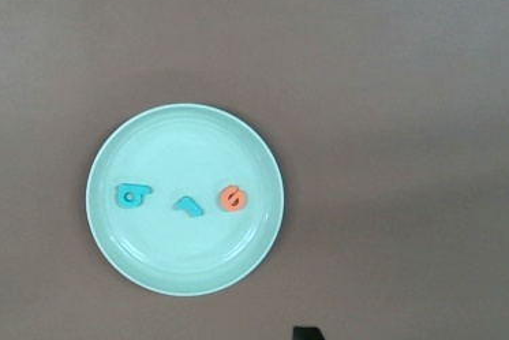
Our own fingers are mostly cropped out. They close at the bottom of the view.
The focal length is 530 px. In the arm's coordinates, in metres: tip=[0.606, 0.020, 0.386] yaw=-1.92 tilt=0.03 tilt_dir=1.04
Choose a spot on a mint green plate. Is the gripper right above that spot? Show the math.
Mint green plate: pixel (193, 150)
Going straight down, the gripper lands at: (173, 161)
Error right in the picture ~ 0.021 m
Error up in the picture ~ 0.011 m
Picture right, in the arm's axes = (cos(yaw), sin(yaw)) = (cos(-1.92), sin(-1.92)) = (-0.342, -0.940)
Picture up, in the arm's axes = (-sin(yaw), cos(yaw)) = (0.940, -0.342)
Move = error right * picture right + error up * picture up = 0.021 * (-0.342, -0.940) + 0.011 * (0.940, -0.342) = (0.003, -0.024) m
Target = tip + move = (0.606, 0.020) + (0.003, -0.024) = (0.609, -0.004) m
Length of the move = sqrt(0.003**2 + (-0.024)**2) = 0.024 m
Lined up (within 0.02 m)? 0.024 >= 0.02, so no
